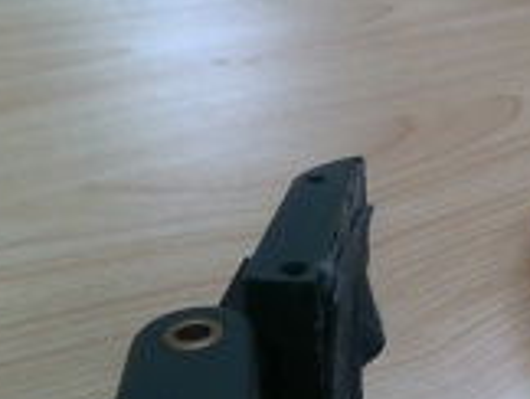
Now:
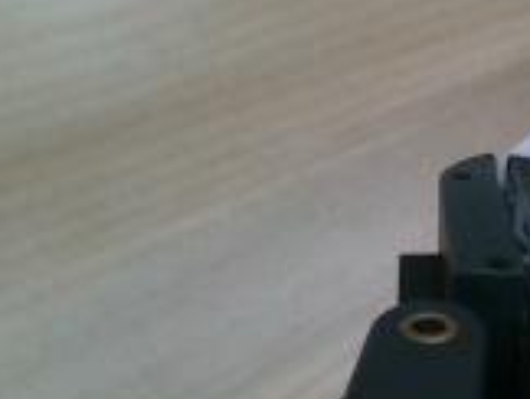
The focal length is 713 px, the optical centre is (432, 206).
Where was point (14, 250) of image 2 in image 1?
out of view
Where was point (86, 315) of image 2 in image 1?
out of view
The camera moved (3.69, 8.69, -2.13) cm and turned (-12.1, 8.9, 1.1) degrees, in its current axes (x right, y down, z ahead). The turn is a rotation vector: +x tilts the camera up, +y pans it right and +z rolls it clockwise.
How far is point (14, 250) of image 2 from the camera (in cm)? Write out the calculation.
In image 1: out of view, so can't triangulate
Estimated depth ≈ 13.3 cm
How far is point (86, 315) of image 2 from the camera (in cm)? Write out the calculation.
In image 1: out of view, so can't triangulate
Estimated depth ≈ 13.1 cm
